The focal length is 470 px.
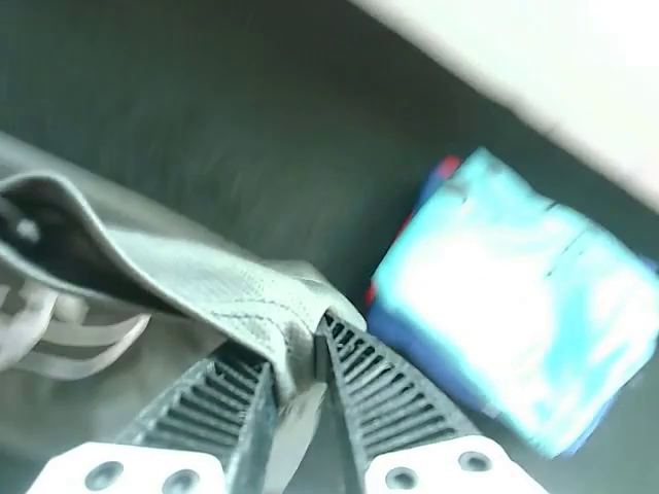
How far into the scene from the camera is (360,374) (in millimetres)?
101

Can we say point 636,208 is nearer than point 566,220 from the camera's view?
No

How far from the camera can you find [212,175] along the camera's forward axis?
335mm

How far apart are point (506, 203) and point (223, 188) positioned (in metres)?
0.19

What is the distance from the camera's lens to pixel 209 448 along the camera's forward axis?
8.3 cm

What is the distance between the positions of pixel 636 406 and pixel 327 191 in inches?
12.89

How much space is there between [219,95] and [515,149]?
274 millimetres

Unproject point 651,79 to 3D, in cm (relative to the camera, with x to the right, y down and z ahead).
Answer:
(26.9, -13.4, 38.5)

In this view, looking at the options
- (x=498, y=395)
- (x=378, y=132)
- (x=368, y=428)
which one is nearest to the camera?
(x=368, y=428)

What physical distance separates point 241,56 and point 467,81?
0.22 m

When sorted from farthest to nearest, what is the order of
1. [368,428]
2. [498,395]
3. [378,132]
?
[378,132]
[498,395]
[368,428]

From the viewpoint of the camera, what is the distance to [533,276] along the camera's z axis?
0.30 meters

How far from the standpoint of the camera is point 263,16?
0.39 meters

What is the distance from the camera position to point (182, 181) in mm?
327

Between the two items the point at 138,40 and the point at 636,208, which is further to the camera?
the point at 636,208

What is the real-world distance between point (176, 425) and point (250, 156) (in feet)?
0.92

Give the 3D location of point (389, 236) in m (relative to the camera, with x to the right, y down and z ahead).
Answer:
(0.051, -0.004, 0.370)

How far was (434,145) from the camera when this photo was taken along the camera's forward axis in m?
0.41

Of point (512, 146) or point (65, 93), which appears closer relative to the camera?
point (65, 93)

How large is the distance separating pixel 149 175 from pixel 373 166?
17.2cm

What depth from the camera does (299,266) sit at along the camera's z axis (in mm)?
336

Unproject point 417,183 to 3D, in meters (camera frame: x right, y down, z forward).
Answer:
(0.078, -0.048, 0.393)

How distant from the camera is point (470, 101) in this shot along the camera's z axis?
17.36 inches
